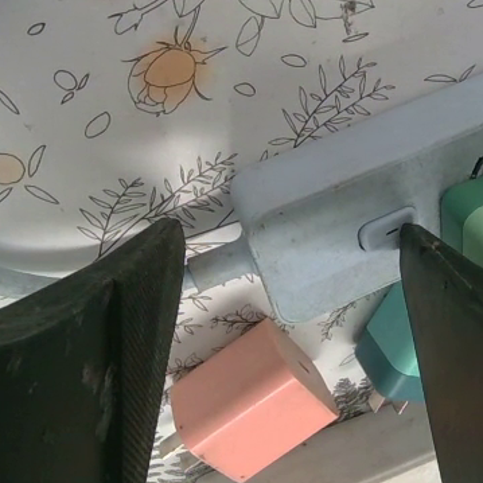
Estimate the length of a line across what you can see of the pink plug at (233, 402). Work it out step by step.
True span ≈ 4.1 cm
Edge pixels: (205, 361), (273, 460)
Apparent span = sqrt((273 - 205)^2 + (460 - 361)^2) = 120 px
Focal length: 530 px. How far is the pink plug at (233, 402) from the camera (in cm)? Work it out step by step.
Distance = focal length * true span / apparent span = 530 * 4.1 / 120 = 18.1 cm
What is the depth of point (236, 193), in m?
0.15
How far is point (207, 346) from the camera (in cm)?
18.4
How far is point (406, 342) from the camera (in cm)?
18.3
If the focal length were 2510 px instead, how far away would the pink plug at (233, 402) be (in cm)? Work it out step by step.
Distance = focal length * true span / apparent span = 2510 * 4.1 / 120 = 85.8 cm
